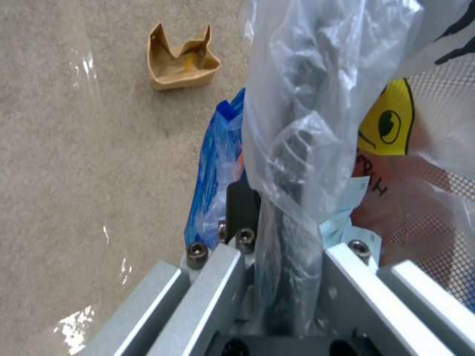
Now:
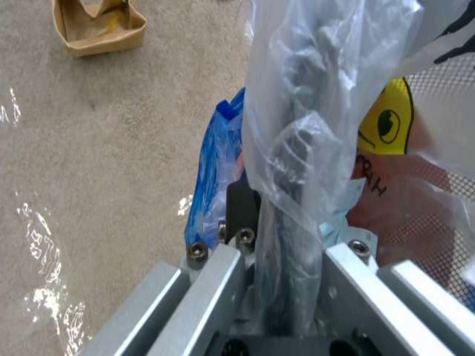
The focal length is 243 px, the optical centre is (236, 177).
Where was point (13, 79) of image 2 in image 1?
[106, 105]
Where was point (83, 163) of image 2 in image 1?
[156, 185]
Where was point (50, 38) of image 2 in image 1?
[137, 73]
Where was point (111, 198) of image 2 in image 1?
[178, 219]
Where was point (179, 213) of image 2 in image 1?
hidden
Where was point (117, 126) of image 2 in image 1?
[186, 153]
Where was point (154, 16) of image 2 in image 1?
[221, 58]
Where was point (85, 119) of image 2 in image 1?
[160, 145]
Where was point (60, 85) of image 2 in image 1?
[141, 114]
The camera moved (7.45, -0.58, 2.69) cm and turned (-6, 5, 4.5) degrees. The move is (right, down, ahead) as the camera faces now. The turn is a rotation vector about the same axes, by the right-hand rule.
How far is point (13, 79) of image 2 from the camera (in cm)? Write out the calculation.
Match in image 1: (106, 105)
Lens distortion: small, but non-square pixels can throw off triangulation
Depth ≈ 40.3 cm
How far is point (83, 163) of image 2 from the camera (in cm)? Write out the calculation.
Match in image 1: (156, 185)
Lens distortion: small
With the camera's turn undone = (156, 185) rotated by (6, -5, -4.5) degrees = (132, 167)
Parallax in x = 132 − 83 = 49 px
Pixels from centre = 132 − 236 = -104 px
Depth = (focal length × move right − pixels from centre × move ahead) / parallax = (243 × 7.45 − (-104) × 2.69) / 49 = (1810.35 − (-279.76)) / 49 = 2090.11 / 49 = 42.7 cm
